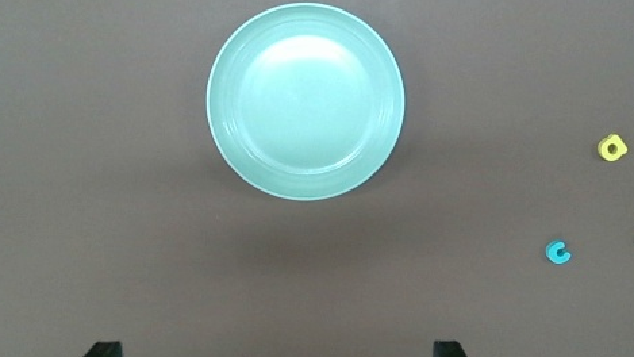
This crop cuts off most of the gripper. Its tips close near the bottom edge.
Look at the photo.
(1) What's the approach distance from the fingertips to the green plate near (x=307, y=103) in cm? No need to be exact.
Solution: 38
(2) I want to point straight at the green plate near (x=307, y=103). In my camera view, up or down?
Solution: up
